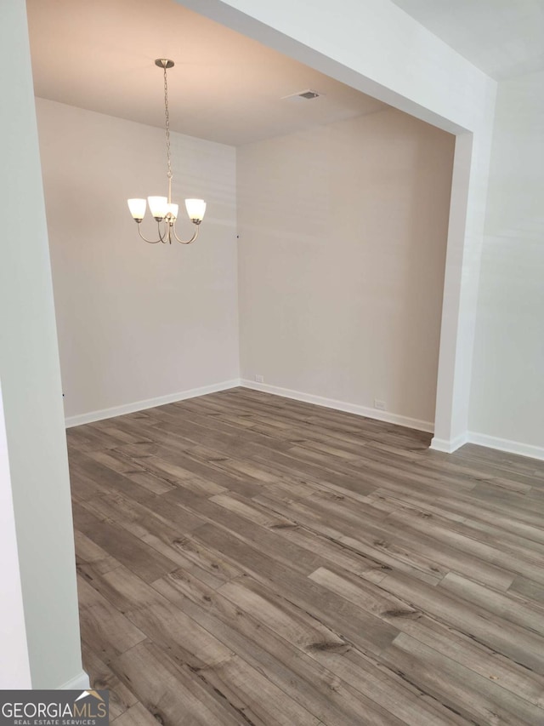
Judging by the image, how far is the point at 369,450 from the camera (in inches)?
157

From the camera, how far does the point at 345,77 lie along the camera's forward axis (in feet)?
7.82

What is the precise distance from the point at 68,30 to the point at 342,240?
9.48ft

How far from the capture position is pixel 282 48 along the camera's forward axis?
2.08m

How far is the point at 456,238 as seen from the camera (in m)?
3.68

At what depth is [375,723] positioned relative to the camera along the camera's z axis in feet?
5.24

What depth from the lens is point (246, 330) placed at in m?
5.97

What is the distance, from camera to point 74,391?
4.56 m

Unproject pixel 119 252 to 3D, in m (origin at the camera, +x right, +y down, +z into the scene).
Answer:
(-1.51, -1.09, 4.74)

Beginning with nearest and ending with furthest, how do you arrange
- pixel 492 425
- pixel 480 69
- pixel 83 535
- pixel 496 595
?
pixel 496 595
pixel 83 535
pixel 480 69
pixel 492 425

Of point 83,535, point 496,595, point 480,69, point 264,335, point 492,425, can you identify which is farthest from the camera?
point 264,335

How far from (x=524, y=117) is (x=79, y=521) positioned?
4.15 m

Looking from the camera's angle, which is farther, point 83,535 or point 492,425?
point 492,425

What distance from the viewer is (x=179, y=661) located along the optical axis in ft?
6.06

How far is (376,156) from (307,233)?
1.04 meters

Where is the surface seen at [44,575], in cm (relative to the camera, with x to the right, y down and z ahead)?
(-73, 68, 153)

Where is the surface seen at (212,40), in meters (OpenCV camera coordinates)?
(-0.36, -1.94, 2.89)

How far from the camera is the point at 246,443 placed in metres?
4.14

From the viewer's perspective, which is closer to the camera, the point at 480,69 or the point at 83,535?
the point at 83,535

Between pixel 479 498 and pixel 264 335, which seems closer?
pixel 479 498

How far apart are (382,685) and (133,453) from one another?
2.71 meters

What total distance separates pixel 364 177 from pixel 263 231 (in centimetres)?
138

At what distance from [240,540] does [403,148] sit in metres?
3.60
